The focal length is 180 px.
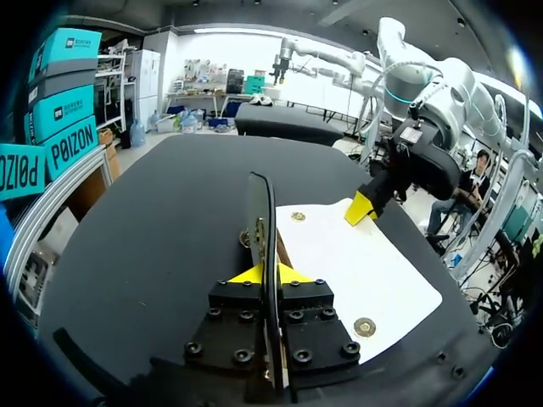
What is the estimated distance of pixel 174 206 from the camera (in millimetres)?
280

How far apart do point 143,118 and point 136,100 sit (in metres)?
0.504

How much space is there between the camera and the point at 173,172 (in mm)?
373

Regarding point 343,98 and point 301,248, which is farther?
point 343,98

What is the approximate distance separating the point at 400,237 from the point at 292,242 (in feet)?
0.862

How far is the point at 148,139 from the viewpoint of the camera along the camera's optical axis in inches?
115.62

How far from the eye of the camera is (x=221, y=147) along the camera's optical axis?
0.541m

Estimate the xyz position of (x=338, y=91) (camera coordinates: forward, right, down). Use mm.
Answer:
(3891, 1789, -2972)

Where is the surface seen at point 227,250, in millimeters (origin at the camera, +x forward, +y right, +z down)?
(226, -57, 63)

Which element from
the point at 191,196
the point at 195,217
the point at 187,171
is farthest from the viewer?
the point at 187,171

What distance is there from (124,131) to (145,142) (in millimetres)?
560

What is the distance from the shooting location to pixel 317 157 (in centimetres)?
57.6

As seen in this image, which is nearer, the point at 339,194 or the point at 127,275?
the point at 127,275

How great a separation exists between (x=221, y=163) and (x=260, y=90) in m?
4.378

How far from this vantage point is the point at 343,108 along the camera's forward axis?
421.4 cm

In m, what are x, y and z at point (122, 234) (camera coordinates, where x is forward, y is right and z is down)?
(0.204, -0.230, 0.050)

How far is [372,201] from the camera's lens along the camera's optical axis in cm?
20.3

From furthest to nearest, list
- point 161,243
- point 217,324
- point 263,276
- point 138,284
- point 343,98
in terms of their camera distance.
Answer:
point 343,98, point 161,243, point 138,284, point 263,276, point 217,324

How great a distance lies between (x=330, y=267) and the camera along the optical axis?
0.511 ft

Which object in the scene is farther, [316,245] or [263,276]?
[316,245]

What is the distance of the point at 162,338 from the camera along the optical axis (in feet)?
0.371

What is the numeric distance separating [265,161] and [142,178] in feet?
1.055

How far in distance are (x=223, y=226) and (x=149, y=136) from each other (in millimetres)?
4182
